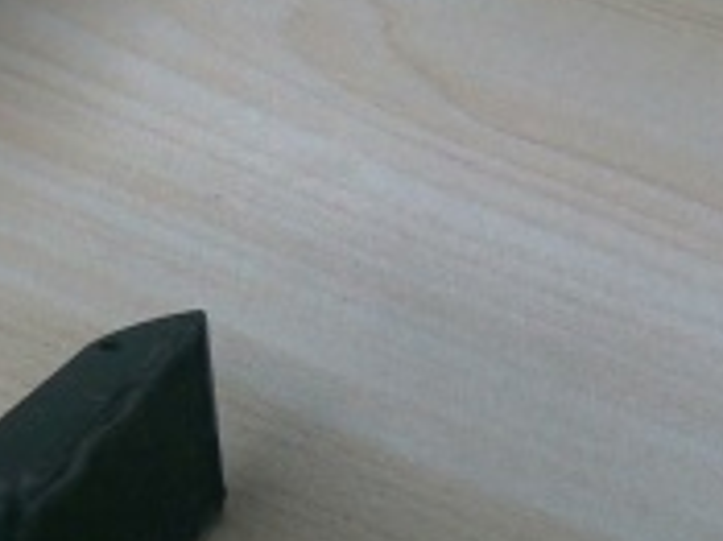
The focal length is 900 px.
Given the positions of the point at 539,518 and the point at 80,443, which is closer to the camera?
the point at 80,443

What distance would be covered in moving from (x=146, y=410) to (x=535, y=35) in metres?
0.09

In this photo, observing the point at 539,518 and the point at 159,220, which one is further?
the point at 159,220

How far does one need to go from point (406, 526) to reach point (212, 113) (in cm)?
6.9

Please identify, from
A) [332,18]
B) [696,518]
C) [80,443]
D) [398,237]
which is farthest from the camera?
[332,18]

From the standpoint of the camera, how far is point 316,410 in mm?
112

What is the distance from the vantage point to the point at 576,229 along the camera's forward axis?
0.395 feet

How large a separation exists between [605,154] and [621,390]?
0.04 m

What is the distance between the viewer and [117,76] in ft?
0.47

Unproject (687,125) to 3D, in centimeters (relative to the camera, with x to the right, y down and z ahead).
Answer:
(4.8, -2.1, 12.7)

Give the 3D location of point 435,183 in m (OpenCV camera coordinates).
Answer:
(0.011, -0.012, 0.127)

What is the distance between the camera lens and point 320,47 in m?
0.14

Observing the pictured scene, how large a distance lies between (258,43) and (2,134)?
0.04 m

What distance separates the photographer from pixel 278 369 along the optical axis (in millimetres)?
116

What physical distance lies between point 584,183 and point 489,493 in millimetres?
46

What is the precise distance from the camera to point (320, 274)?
0.401 ft

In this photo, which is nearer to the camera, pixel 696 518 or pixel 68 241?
pixel 696 518

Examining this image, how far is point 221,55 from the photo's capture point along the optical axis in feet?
0.47

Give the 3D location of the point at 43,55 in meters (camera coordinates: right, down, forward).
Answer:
(-0.049, -0.033, 0.149)

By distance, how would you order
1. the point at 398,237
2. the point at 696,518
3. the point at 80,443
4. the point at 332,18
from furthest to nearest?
the point at 332,18, the point at 398,237, the point at 696,518, the point at 80,443

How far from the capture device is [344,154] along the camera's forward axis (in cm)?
13.2

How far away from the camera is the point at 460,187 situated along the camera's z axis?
0.414ft

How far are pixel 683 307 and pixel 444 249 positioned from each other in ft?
0.11
